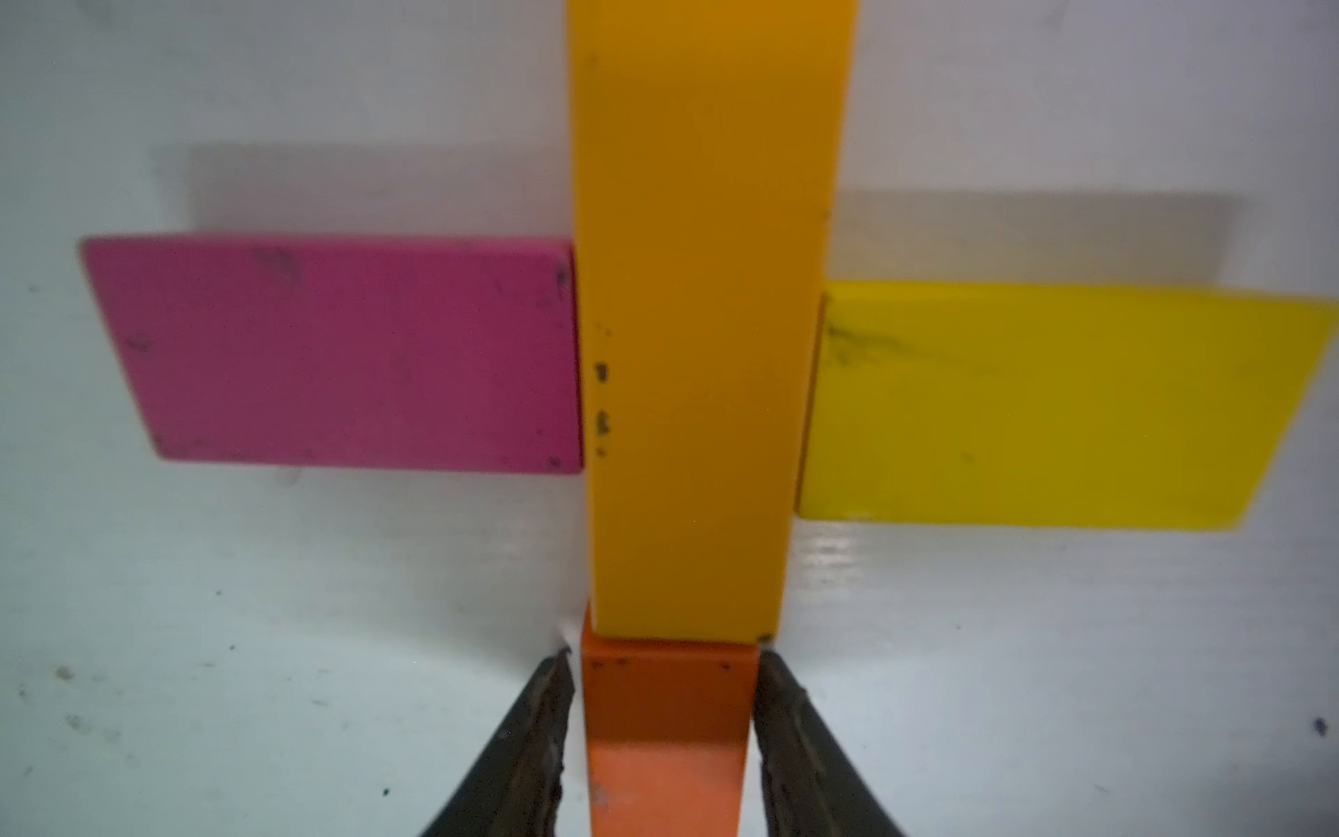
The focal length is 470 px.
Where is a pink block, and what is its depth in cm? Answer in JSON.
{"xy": [346, 353], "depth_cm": 5.9}
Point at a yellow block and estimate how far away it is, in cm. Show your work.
Pixel: (1051, 413)
Edges: (1066, 527), (1071, 285)
Apparent span = √((1071 - 1066)² + (527 - 285)²) = 242 px
Actual span ≈ 3.2 cm
Depth = focal length · actual span / apparent span = 470 · 3.2 / 242 = 6.2 cm
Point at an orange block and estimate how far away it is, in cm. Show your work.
Pixel: (667, 730)
Edges: (586, 731), (746, 748)
Apparent span = √((746 - 586)² + (748 - 731)²) = 161 px
Actual span ≈ 2.8 cm
Depth = focal length · actual span / apparent span = 470 · 2.8 / 161 = 8.2 cm
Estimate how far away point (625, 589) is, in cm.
7.0
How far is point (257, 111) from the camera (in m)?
0.062
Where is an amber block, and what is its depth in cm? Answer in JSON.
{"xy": [702, 326], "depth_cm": 5.7}
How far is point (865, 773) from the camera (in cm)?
10.5
